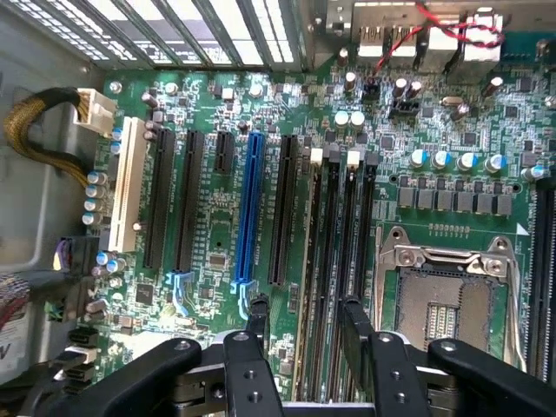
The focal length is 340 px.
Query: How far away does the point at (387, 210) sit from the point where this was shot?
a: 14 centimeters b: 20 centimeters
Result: b
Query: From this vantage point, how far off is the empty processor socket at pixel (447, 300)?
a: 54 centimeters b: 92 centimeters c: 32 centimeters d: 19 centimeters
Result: d
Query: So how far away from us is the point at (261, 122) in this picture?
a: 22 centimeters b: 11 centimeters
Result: a
